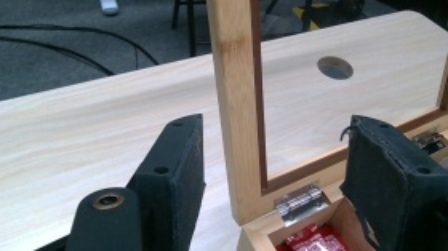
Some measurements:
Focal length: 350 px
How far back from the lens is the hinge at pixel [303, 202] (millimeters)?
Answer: 243 mm
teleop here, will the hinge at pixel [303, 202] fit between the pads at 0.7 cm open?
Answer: no
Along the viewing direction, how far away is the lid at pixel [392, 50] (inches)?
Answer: 9.9 in
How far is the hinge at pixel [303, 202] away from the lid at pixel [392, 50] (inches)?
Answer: 5.0 in
